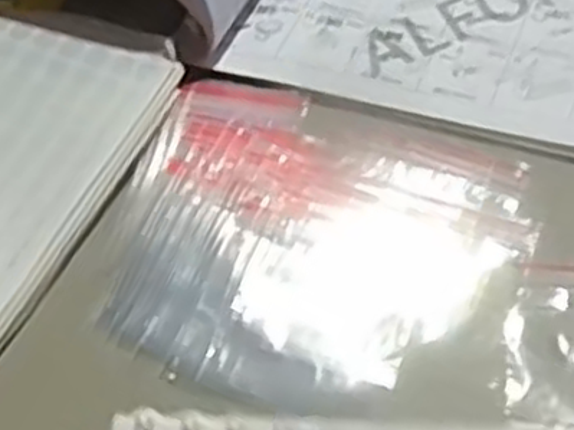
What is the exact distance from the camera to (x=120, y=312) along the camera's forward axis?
1.167ft

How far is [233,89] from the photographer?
40.3cm

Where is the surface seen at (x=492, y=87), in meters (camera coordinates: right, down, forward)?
(0.084, -0.052, 0.382)

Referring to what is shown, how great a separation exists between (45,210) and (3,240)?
0.058ft

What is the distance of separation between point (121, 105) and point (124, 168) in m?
0.03

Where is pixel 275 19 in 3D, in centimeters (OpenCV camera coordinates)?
(-0.5, -8.8, 42.5)

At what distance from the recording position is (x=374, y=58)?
1.317 feet

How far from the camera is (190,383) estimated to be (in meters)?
0.34

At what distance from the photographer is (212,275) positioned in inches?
13.82

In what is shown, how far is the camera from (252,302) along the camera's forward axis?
342mm

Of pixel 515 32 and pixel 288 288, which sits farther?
pixel 515 32

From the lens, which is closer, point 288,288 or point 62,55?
point 288,288

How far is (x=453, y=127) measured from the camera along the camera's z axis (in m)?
0.37

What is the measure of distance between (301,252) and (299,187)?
0.03 m

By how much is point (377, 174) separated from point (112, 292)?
105mm

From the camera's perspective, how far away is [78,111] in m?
0.39

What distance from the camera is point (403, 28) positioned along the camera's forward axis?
40.9 centimetres

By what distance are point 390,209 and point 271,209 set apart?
0.04 m

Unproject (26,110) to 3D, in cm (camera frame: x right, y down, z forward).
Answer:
(-10.3, -4.3, 39.6)

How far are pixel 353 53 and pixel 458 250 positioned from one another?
0.11 meters
